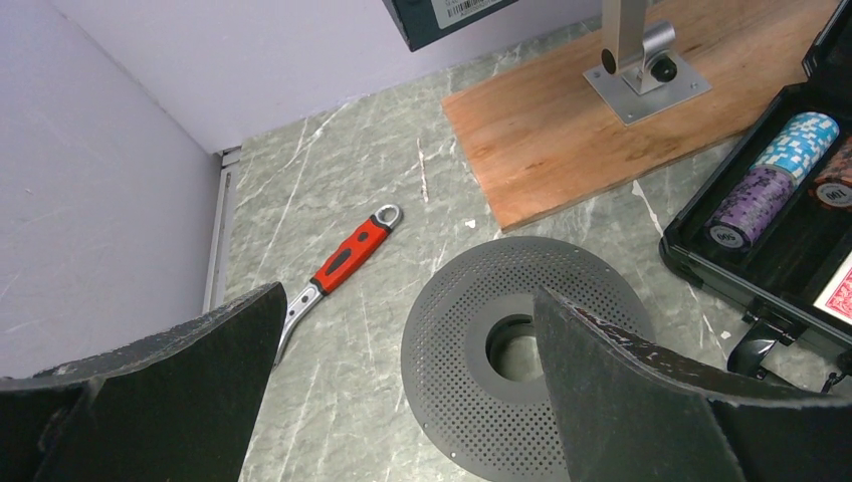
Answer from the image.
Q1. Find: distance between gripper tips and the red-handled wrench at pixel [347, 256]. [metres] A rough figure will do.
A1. 0.36m.

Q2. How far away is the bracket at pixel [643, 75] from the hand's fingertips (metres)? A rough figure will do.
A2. That's about 0.44m.

